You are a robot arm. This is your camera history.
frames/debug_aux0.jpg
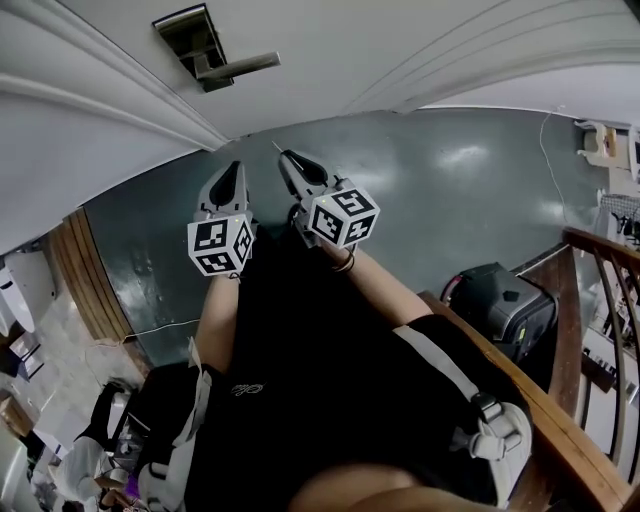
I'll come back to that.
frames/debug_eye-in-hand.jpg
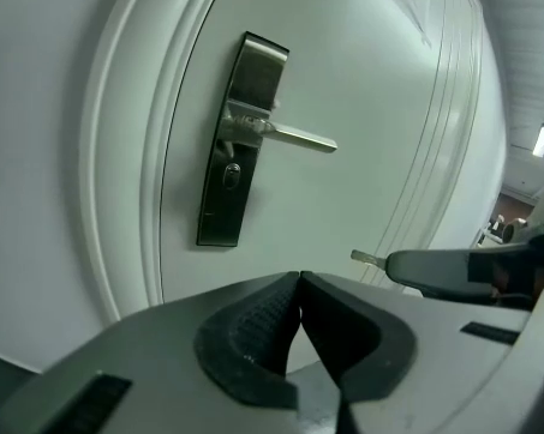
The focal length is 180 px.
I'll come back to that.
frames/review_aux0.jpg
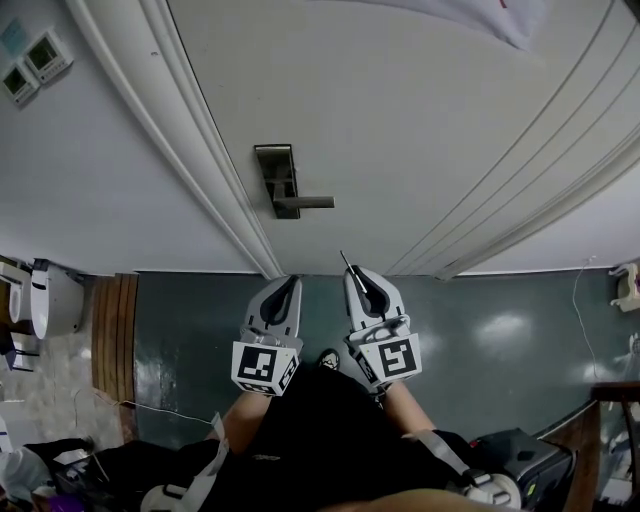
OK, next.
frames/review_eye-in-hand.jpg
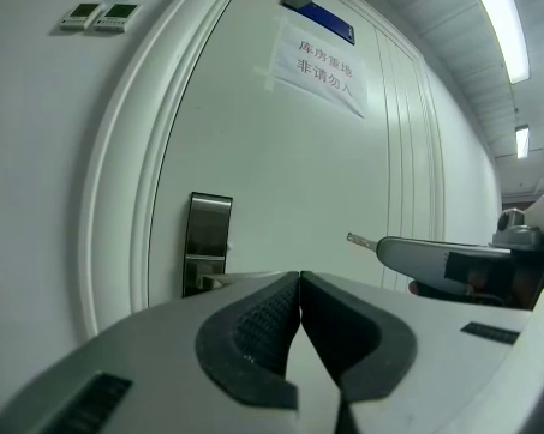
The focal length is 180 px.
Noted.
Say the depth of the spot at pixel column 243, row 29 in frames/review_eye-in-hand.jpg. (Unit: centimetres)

The depth is 29.2 centimetres.

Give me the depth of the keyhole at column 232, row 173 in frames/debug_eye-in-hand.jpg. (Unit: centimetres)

Its depth is about 25.5 centimetres.

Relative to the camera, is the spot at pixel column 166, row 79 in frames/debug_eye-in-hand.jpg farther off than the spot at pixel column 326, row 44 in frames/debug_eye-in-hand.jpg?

No.

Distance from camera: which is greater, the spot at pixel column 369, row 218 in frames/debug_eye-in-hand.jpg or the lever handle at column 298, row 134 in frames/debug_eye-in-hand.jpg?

The farther one is the spot at pixel column 369, row 218 in frames/debug_eye-in-hand.jpg.

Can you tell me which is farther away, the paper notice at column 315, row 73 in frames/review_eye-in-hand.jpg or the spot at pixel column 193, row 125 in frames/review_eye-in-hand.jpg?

It would be the paper notice at column 315, row 73 in frames/review_eye-in-hand.jpg.

